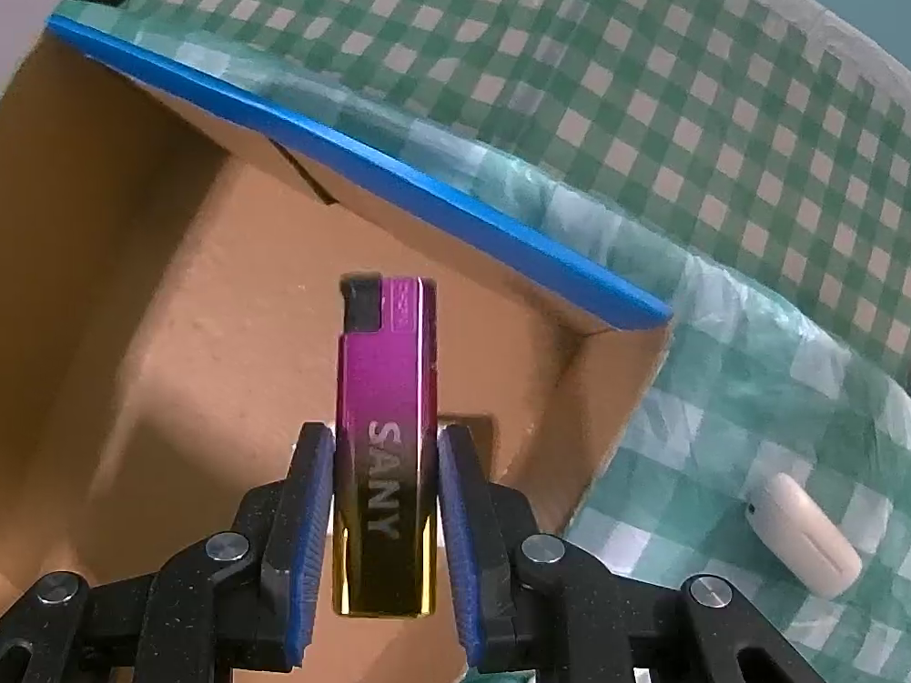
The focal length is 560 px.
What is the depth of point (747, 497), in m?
0.203
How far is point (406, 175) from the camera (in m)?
0.127
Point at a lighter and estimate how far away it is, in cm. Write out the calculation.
Pixel: (388, 441)
Edges: (336, 446), (436, 446)
Size in pixels = 436 - 336 = 100 px
True size ≈ 2.0 cm
Depth = focal length × true size / size in pixels = 560 × 2.0 / 100 = 11.2 cm
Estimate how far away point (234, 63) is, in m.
0.264
